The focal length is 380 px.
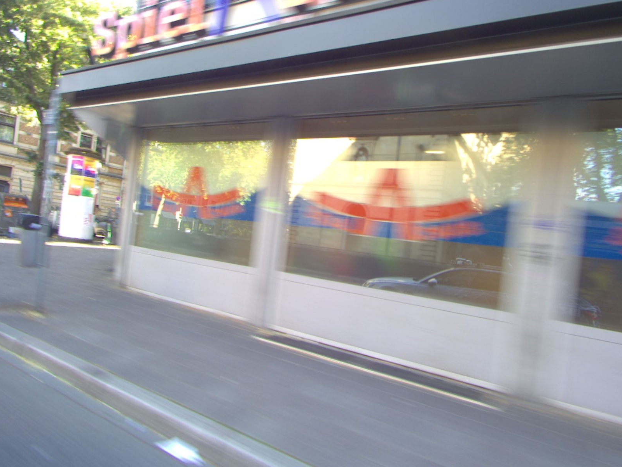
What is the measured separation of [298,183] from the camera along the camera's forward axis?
5481 millimetres

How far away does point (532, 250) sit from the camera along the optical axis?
3943mm

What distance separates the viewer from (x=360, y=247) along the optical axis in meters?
5.27

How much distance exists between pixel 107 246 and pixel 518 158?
56.9 feet

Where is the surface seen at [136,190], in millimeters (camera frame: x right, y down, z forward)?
(-3274, -766, 7073)

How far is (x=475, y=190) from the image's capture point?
435 centimetres

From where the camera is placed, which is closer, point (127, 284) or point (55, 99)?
point (55, 99)

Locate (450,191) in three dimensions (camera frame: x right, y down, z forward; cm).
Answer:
(158, -45, 444)

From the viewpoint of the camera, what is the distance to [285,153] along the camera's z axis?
214 inches

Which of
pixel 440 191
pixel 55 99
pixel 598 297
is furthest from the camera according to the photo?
pixel 55 99

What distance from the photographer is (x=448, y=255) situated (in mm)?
4405

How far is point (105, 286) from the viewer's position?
7.28m

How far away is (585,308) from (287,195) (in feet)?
11.9

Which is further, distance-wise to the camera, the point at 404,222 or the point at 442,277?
the point at 404,222

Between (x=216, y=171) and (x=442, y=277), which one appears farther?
(x=216, y=171)

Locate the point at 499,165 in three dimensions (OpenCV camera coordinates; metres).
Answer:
(2.04, -0.71, 4.26)

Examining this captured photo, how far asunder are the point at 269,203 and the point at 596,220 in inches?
148

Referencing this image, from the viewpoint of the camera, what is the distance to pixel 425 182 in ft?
15.0

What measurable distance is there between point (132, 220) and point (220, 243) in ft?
10.9

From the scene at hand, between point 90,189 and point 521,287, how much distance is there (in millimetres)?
18149

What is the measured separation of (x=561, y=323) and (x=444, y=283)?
114cm

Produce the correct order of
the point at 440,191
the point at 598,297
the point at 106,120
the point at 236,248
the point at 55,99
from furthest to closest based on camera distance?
the point at 236,248 → the point at 106,120 → the point at 55,99 → the point at 440,191 → the point at 598,297

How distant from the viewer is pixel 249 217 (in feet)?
19.0
